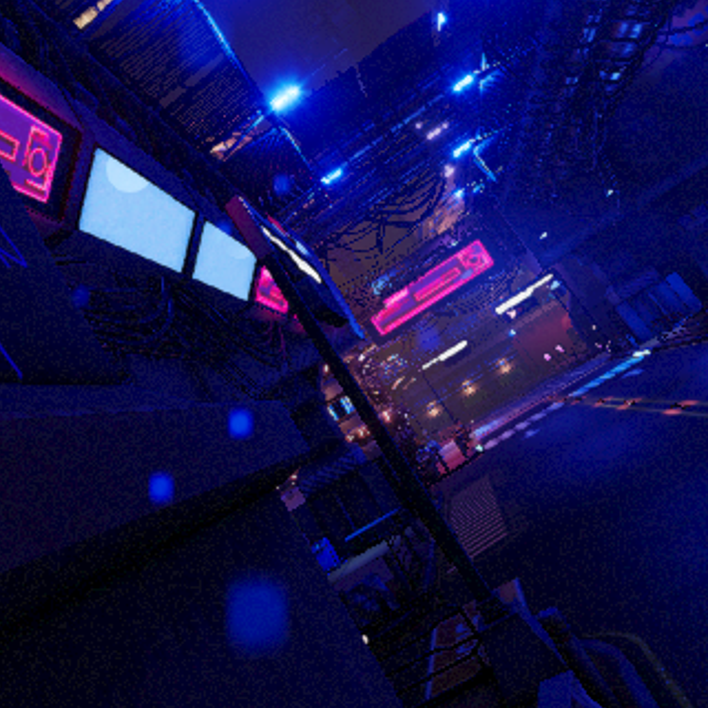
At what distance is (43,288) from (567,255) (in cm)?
4924

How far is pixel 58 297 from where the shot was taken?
14.3ft

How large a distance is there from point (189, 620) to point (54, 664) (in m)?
0.87

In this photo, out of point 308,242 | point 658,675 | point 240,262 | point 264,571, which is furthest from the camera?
point 308,242

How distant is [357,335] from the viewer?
1191 inches

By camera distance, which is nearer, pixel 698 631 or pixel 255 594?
pixel 255 594

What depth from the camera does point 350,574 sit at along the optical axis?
25055 mm

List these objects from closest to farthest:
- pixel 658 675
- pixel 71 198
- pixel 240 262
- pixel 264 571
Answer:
1. pixel 264 571
2. pixel 658 675
3. pixel 71 198
4. pixel 240 262

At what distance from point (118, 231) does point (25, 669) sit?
10834 millimetres

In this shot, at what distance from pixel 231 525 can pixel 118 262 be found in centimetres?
952

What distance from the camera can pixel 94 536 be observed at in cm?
196

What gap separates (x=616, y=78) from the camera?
29.7 m

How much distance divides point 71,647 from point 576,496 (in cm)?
1760

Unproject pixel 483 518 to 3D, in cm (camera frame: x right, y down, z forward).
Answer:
(359, 482, 2241)

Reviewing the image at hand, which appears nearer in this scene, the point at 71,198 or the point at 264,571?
the point at 264,571

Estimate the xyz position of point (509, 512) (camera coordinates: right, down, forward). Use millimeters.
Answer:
(4097, 4334, 21136)

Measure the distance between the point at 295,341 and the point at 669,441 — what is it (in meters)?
15.2

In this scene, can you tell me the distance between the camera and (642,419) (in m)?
23.5

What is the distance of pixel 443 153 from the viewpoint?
38.1 meters

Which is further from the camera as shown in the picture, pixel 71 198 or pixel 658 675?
pixel 71 198

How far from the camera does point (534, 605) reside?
41.1 feet

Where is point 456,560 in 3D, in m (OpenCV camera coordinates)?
(1.17, 2.52, 9.27)

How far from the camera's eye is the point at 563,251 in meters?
48.8
